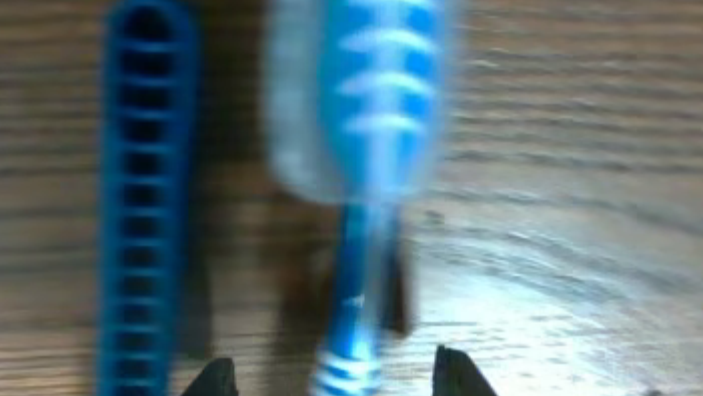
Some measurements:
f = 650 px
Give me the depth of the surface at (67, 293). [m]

Roughly 0.098 m from the viewpoint.

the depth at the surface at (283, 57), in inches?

3.1 in from the camera.

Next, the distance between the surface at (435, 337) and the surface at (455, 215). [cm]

It comes to 2.1 cm.

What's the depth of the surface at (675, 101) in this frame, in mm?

Approximately 102 mm.

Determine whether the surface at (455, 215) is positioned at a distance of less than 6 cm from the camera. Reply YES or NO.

NO

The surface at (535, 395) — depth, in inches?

About 4.6 in from the camera.

